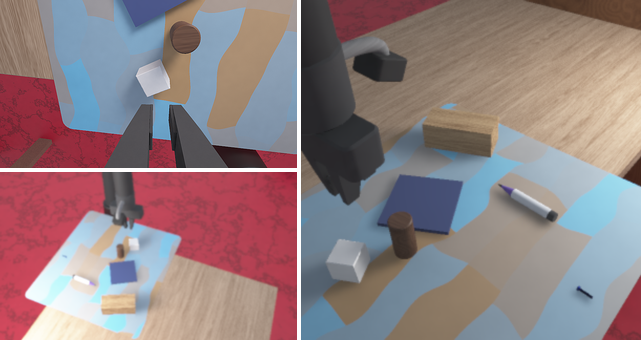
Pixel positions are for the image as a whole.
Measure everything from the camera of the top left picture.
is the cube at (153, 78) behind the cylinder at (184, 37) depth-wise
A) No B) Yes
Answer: B)
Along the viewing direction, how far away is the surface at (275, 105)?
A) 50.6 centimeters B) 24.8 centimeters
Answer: B)
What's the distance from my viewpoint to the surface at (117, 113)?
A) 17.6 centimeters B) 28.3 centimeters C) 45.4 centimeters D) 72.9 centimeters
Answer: B)
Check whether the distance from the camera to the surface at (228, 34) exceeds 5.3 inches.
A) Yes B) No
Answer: A)
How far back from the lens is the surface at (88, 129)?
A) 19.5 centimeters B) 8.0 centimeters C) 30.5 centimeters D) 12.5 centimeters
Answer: C)
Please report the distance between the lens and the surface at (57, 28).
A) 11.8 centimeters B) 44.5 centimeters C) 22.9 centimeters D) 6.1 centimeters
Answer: C)
